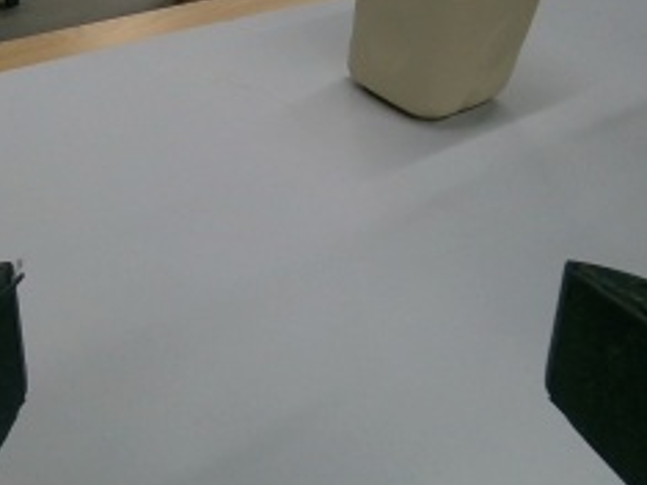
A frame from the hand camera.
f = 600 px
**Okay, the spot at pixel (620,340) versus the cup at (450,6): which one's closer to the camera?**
The spot at pixel (620,340)

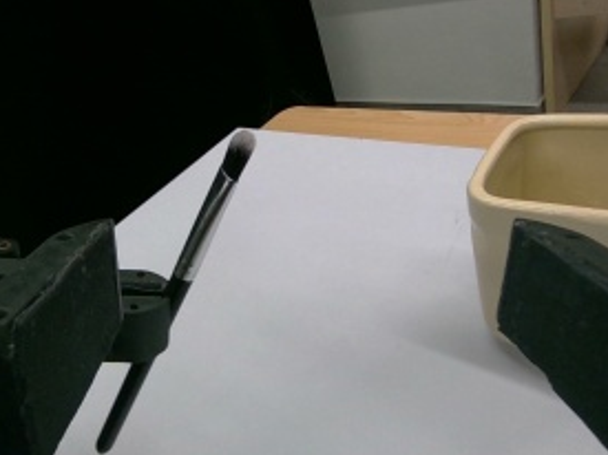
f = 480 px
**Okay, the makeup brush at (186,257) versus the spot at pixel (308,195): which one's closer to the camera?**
The makeup brush at (186,257)

